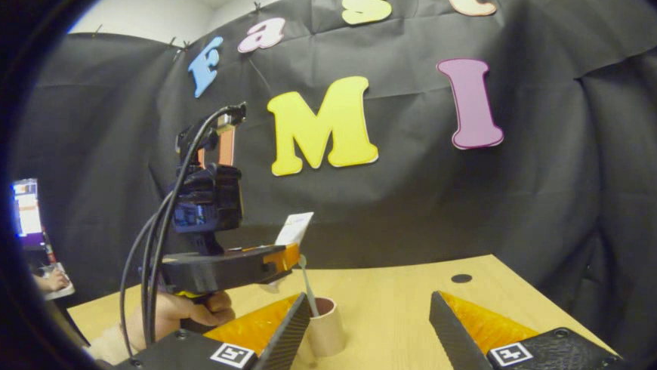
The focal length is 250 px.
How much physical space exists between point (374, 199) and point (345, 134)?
0.23 m

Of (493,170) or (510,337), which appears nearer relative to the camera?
(510,337)

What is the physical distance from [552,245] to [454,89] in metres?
0.61

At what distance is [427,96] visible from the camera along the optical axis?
594 millimetres

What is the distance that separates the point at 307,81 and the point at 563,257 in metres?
1.07

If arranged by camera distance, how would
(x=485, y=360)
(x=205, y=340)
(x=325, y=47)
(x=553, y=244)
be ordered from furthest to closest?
(x=325, y=47), (x=553, y=244), (x=205, y=340), (x=485, y=360)

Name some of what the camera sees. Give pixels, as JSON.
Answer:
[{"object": "toothpaste", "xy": [294, 227]}, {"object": "toothbrush", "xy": [313, 303]}]

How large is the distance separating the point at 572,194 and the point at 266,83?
43.83 inches

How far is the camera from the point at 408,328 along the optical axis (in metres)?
0.35

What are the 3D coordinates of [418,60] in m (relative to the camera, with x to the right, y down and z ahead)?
(0.255, -0.438, 0.611)

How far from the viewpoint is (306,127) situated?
2.452 ft

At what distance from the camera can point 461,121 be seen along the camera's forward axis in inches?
21.62

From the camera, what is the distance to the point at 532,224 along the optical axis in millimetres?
499

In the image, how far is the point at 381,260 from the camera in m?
0.69

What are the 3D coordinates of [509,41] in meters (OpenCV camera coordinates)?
(0.532, -0.537, 0.462)

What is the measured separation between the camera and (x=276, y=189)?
30.32 inches

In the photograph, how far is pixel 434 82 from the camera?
58.4cm

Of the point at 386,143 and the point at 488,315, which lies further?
the point at 386,143
